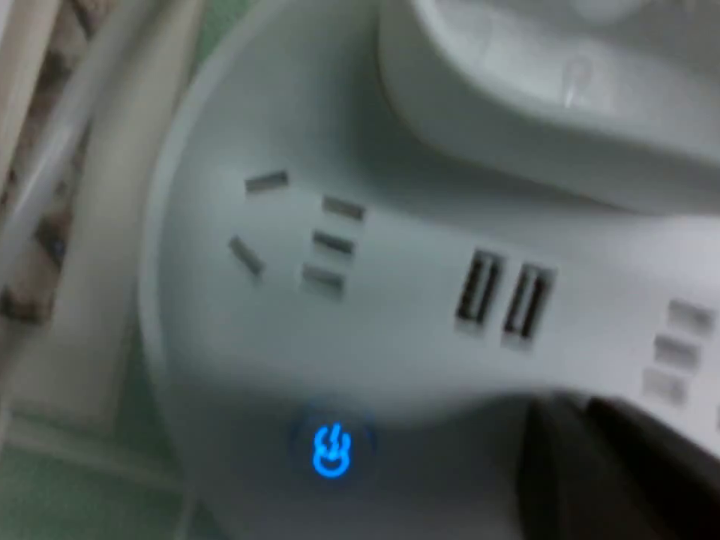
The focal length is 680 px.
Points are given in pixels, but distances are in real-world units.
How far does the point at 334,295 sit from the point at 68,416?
0.242 ft

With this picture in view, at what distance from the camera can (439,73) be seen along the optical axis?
0.071 metres

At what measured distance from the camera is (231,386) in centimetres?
12.4

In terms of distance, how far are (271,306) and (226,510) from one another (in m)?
0.041

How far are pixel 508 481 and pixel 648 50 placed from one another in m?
0.081

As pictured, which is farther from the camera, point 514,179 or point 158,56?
point 158,56

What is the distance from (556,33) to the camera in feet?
0.401

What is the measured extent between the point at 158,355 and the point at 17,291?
4.4cm

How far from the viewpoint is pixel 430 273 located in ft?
0.398

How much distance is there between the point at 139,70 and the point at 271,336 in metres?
0.063

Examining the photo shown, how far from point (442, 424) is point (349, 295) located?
29 mm

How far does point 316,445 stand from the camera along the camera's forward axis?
125 millimetres

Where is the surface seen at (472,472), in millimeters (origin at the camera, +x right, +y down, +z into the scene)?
(21, 37, 126)

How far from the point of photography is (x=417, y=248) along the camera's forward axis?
12.1cm

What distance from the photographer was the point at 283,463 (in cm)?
12.6

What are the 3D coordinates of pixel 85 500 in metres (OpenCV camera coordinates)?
(-0.063, 0.053, 0.154)

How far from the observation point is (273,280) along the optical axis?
0.121m

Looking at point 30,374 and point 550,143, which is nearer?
point 550,143

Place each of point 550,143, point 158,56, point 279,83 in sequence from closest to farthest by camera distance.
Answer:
point 550,143
point 279,83
point 158,56

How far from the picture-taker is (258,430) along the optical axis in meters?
0.125

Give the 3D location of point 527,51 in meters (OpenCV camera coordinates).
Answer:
(0.029, -0.038, 0.122)

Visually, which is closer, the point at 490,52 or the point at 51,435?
the point at 490,52

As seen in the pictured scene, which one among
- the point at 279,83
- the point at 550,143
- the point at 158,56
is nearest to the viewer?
the point at 550,143
